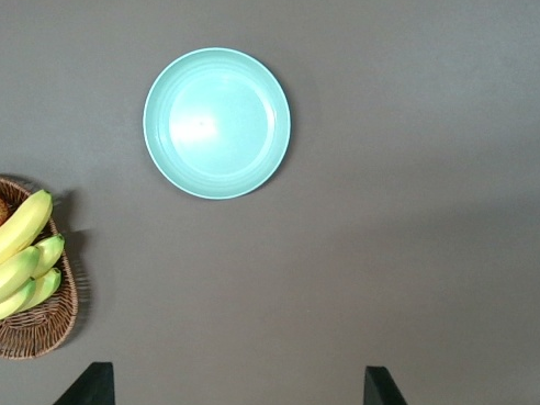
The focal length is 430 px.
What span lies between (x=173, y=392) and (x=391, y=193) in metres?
0.46

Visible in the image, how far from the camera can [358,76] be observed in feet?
1.94

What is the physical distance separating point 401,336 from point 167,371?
369mm

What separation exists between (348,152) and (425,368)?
1.171 ft

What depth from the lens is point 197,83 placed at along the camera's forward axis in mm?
588

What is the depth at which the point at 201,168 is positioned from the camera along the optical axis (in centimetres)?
60.2

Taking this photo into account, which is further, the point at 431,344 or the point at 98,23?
the point at 431,344

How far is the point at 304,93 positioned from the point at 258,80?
66mm

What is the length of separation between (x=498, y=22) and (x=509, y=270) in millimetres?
347

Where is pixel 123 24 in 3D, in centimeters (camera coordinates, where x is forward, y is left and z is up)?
(58.4, 19.7, 23.9)

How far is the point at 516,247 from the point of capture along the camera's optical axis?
0.62m

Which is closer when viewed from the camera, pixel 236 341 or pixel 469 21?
pixel 469 21

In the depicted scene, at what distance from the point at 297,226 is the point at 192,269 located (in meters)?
0.17

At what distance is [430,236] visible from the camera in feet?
2.03

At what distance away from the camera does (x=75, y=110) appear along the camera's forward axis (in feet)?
1.97

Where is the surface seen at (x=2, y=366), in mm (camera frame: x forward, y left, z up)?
(656, 428, -261)

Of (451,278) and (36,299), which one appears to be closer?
(36,299)

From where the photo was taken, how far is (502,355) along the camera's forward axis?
2.109 feet

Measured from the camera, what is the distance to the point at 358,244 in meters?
0.62

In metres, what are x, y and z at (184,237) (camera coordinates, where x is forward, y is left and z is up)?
(0.623, 0.125, -0.052)

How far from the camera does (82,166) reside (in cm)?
61.1
